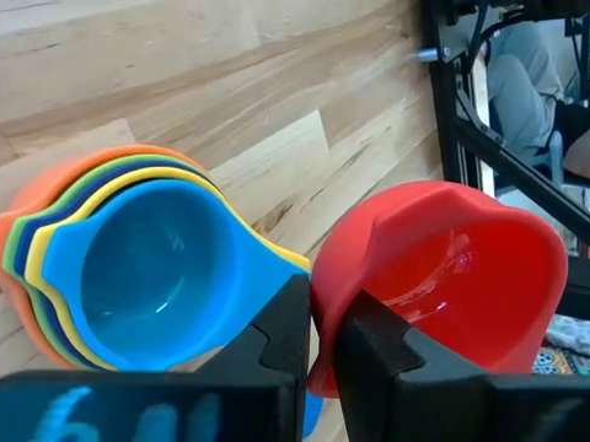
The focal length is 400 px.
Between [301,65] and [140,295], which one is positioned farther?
[301,65]

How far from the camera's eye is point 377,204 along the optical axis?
93 millimetres

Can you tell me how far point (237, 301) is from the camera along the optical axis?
16.3 cm

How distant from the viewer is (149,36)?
0.636ft

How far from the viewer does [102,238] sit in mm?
126

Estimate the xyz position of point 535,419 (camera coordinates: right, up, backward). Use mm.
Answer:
(22, -18, -37)

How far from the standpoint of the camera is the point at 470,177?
1.600ft

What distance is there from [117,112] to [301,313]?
0.501 ft

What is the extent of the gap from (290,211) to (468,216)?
19.4 centimetres

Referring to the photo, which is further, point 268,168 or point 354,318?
point 268,168

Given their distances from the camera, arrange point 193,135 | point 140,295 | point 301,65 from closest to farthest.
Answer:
point 140,295 → point 193,135 → point 301,65

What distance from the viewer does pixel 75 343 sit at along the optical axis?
0.389 ft

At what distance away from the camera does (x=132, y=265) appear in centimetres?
14.7

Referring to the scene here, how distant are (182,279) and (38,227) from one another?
65 mm

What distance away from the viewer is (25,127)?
0.157 metres

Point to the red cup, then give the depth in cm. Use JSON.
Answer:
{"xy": [444, 283], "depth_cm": 12.2}

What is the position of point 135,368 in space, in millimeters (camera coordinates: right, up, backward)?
(-53, -49, -129)

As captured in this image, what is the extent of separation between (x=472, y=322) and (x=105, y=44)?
187 millimetres
